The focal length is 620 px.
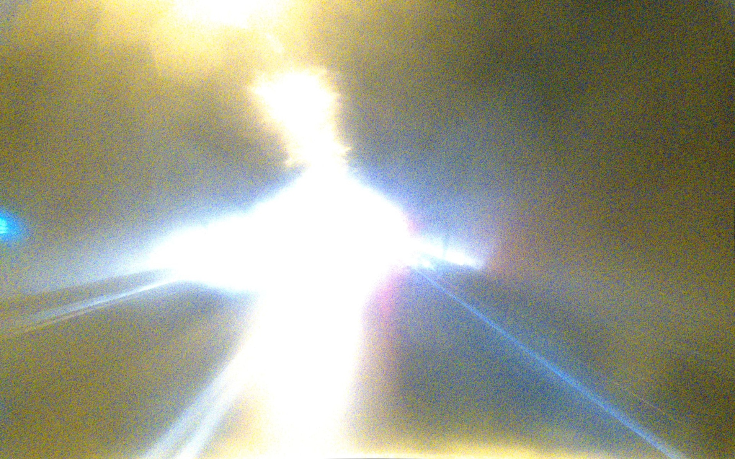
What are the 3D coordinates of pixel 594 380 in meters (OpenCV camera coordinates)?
(2.22, 1.48, 6.22)

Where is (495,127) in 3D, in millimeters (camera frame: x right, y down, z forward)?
(3213, -2452, 16225)

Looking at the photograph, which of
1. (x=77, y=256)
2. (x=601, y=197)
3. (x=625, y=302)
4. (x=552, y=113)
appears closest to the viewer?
(x=625, y=302)

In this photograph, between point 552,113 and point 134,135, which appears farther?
point 134,135

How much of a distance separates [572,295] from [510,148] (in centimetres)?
492

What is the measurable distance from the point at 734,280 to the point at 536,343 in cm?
246

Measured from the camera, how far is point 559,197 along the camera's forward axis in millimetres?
11900

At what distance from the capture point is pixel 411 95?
17385 mm

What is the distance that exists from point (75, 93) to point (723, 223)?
12.5 metres

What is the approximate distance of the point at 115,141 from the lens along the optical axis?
52.7ft

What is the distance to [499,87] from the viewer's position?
14.4 m

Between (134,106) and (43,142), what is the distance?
4171 millimetres

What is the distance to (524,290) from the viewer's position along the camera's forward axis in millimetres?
13468

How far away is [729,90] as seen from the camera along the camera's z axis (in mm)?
6579

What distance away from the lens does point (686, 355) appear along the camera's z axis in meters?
6.66

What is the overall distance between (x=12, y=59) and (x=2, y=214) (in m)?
2.65

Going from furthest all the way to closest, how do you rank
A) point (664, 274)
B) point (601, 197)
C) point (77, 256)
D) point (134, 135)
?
1. point (134, 135)
2. point (77, 256)
3. point (601, 197)
4. point (664, 274)

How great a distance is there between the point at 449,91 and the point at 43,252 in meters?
10.8

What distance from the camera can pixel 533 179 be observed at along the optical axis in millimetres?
13908

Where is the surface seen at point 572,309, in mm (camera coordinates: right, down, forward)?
(3277, 1310, 10158)

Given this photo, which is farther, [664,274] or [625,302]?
[625,302]

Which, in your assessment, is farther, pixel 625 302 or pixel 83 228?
pixel 83 228

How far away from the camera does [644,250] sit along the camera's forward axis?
8.51m
